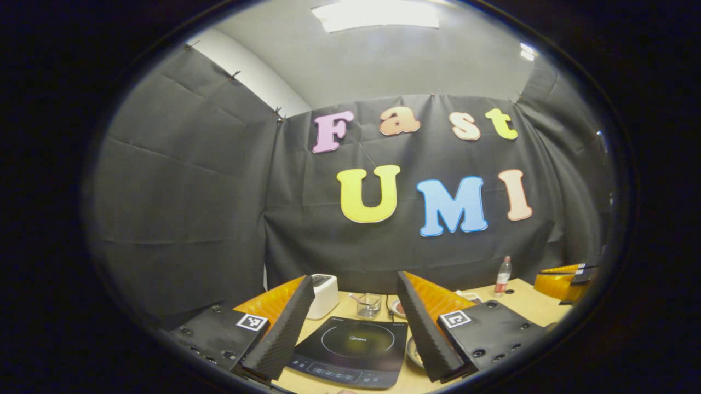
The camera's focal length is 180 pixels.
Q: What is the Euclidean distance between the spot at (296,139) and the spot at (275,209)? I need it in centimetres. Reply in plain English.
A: The distance is about 60.6 cm.
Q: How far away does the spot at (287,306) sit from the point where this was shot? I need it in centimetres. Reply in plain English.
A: 8.9 cm.
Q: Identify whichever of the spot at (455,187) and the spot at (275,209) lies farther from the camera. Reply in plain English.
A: The more distant is the spot at (275,209).
